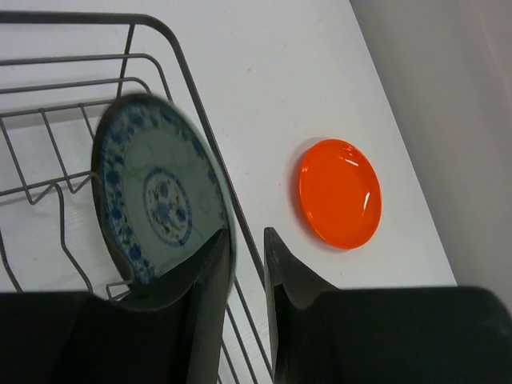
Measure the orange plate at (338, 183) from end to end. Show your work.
Physical span ~ 15.1 cm
Edges: (322, 141), (357, 246)
Span in the image = sqrt((357 - 322)**2 + (246 - 141)**2) = 111 px
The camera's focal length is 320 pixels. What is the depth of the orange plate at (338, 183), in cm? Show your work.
Depth = focal length * physical span / span in the image = 320 * 15.1 / 111 = 43.5 cm
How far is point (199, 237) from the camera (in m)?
0.18
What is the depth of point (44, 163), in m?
0.28
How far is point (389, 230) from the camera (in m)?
0.49
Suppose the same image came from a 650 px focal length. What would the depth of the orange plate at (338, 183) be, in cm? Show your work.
Depth = focal length * physical span / span in the image = 650 * 15.1 / 111 = 88.4 cm
